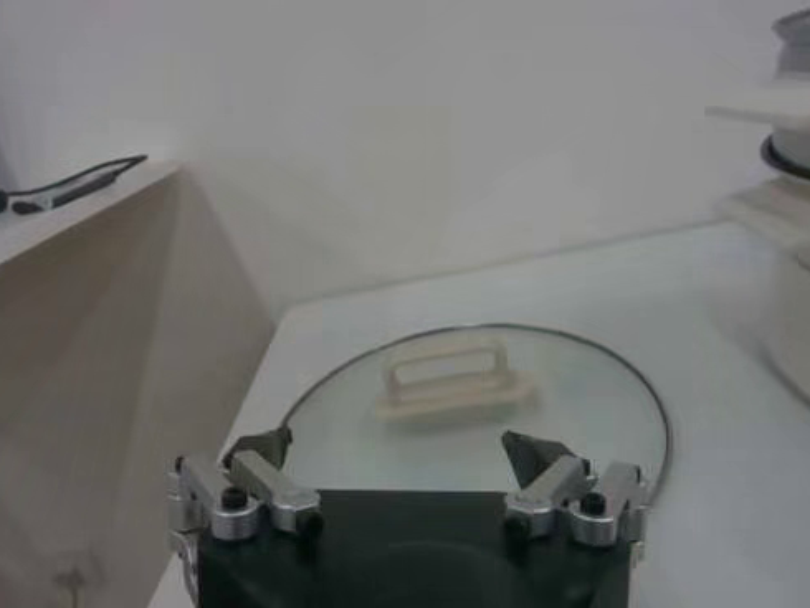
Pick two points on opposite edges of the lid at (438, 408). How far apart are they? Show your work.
Actual span ≈ 28.4 cm
Edges: (293, 408), (663, 408)
Span in pixels = 663 - 293 = 370 px
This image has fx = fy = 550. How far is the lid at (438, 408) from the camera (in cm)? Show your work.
Depth = focal length × actual span / span in pixels = 550 × 28.4 / 370 = 42.2 cm
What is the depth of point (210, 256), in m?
0.664
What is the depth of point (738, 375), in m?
0.380
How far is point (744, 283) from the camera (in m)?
0.484
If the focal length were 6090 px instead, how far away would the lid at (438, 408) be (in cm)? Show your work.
Depth = focal length × actual span / span in pixels = 6090 × 28.4 / 370 = 467.4 cm
